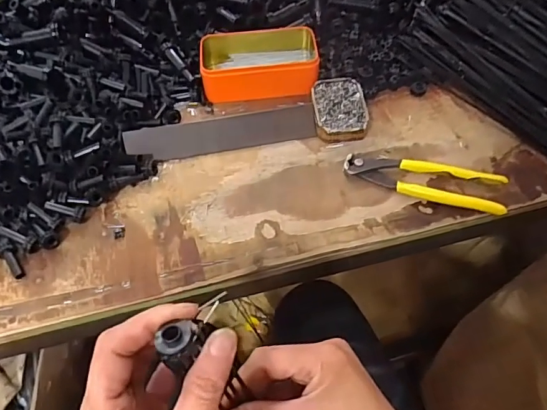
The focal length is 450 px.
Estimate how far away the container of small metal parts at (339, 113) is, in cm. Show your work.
Edges: (339, 77), (339, 141)
Physical span ≈ 7.6 cm
Apparent span = 141 − 77 = 64 px
Distance = focal length × physical span / apparent span = 450 × 7.6 / 64 = 53.4 cm
